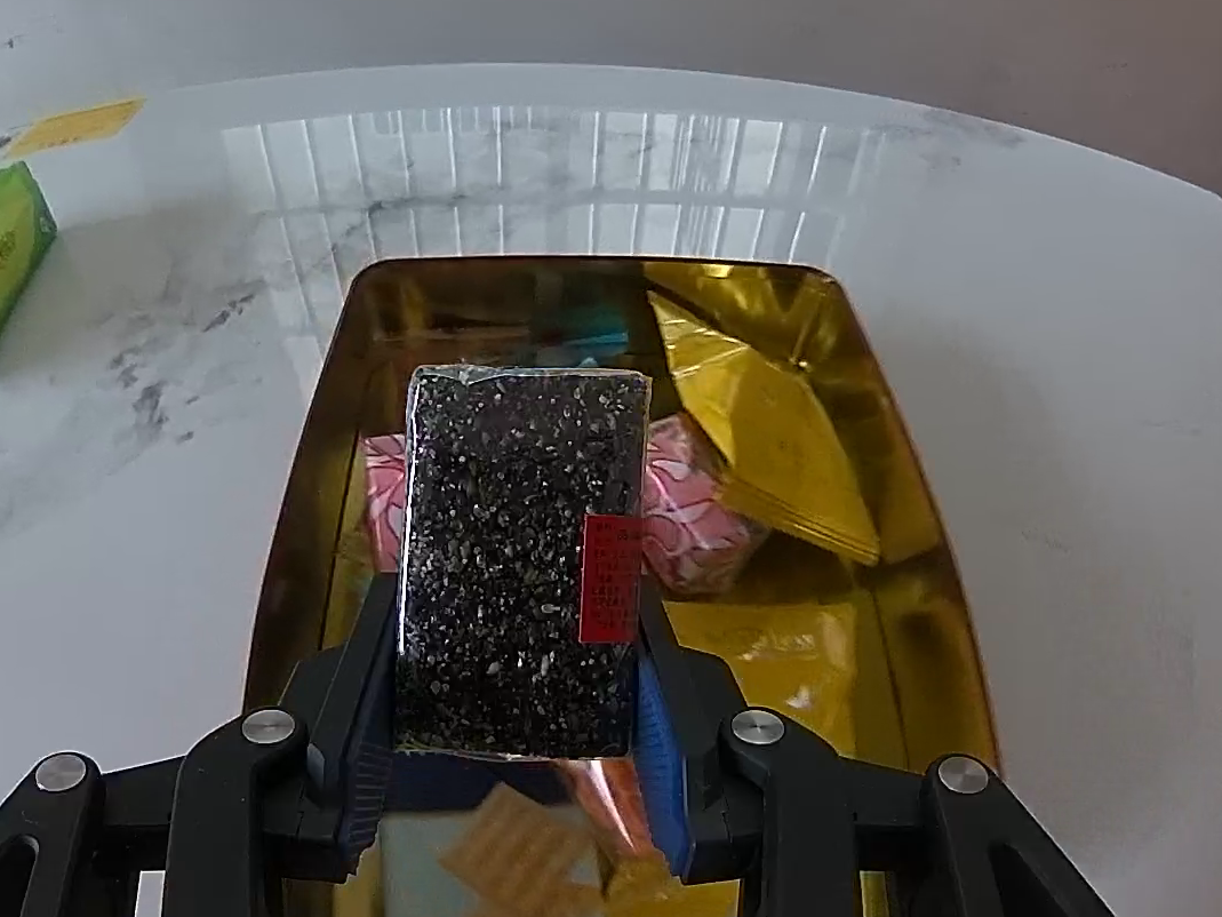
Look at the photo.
**Find the black speckled snack pack. Give the pixel, then the depth in inches.**
(x=518, y=551), 3.7 inches

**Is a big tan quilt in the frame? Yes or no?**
No.

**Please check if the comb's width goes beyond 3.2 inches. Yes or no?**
Not in frame.

